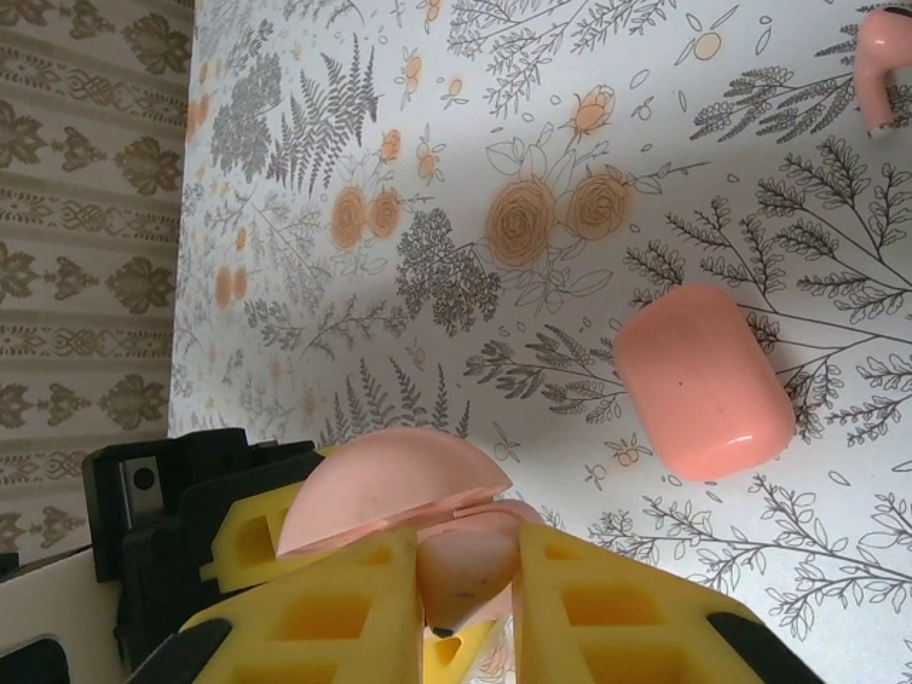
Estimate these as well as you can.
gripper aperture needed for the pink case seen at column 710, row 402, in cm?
Maybe 4.2 centimetres.
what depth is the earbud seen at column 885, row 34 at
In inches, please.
5.6 inches.
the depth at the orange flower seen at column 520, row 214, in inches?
That's 9.9 inches.
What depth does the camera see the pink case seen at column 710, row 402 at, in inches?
I'd say 6.5 inches.
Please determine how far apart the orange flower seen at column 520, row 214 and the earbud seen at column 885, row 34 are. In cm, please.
~13.8 centimetres
